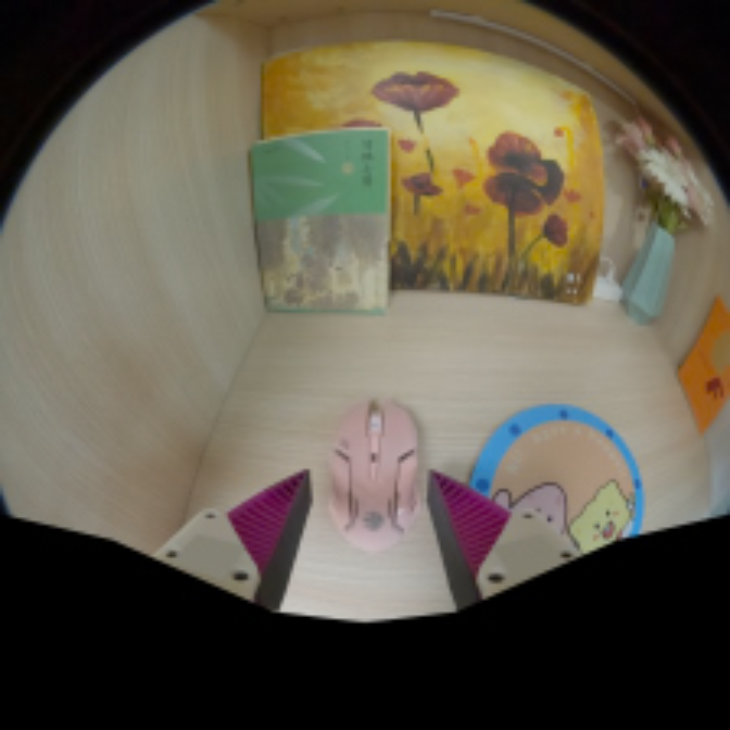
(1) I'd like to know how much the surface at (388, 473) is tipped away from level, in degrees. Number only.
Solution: 11
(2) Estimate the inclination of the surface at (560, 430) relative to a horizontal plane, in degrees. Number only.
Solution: 0
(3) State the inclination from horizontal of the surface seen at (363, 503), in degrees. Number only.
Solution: 20
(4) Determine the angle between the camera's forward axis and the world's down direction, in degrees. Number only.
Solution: 43
